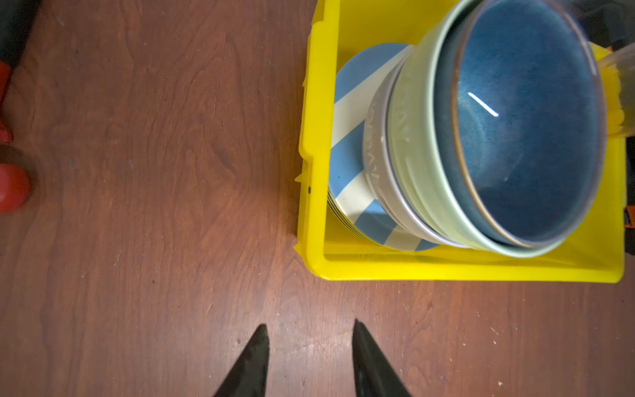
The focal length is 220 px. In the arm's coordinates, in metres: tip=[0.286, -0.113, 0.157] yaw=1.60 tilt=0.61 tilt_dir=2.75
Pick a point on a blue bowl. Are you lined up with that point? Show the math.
Blue bowl: at (521, 105)
Spot straight below the gripper: (271, 269)
Gap right in the image ≈ 0.173 m
Gap up in the image ≈ 0.127 m
Image right, in the arm's axes = (cos(yaw), sin(yaw)) = (cos(1.60), sin(1.60)) = (-0.029, 1.000)
Image up, in the arm's axes = (-sin(yaw), cos(yaw)) = (-1.000, -0.029)
Move = gap right × image right + gap up × image up = 0.173 × (-0.029, 1.000) + 0.127 × (-1.000, -0.029) = (-0.132, 0.169) m
Goal = tip + move = (0.286, -0.113) + (-0.132, 0.169) = (0.154, 0.056) m
Distance to move = √((-0.132)² + 0.169²) = 0.214 m
Lined up (within 0.02 m)? 0.214 ≥ 0.02, so no
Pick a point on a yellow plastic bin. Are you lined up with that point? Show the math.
Yellow plastic bin: at (338, 255)
Spot straight below the gripper: (271, 269)
Gap right in the image ≈ 0.040 m
Gap up in the image ≈ 0.022 m
Image right, in the arm's axes = (cos(yaw), sin(yaw)) = (cos(1.60), sin(1.60)) = (-0.029, 1.000)
Image up, in the arm's axes = (-sin(yaw), cos(yaw)) = (-1.000, -0.029)
Move = gap right × image right + gap up × image up = 0.040 × (-0.029, 1.000) + 0.022 × (-1.000, -0.029) = (-0.023, 0.039) m
Goal = tip + move = (0.286, -0.113) + (-0.023, 0.039) = (0.263, -0.074) m
Distance to move = √((-0.023)² + 0.039²) = 0.045 m
Lined up (within 0.02 m)? 0.045 ≥ 0.02, so no
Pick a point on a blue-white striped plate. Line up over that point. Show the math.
Blue-white striped plate: at (364, 70)
Spot straight below the gripper: (271, 269)
Gap right in the image ≈ 0.083 m
Gap up in the image ≈ 0.185 m
Image right, in the arm's axes = (cos(yaw), sin(yaw)) = (cos(1.60), sin(1.60)) = (-0.029, 1.000)
Image up, in the arm's axes = (-sin(yaw), cos(yaw)) = (-1.000, -0.029)
Move = gap right × image right + gap up × image up = 0.083 × (-0.029, 1.000) + 0.185 × (-1.000, -0.029) = (-0.187, 0.078) m
Goal = tip + move = (0.286, -0.113) + (-0.187, 0.078) = (0.099, -0.035) m
Distance to move = √((-0.187)² + 0.078²) = 0.203 m
Lined up already (within 0.02 m)? 0.203 ≥ 0.02, so no
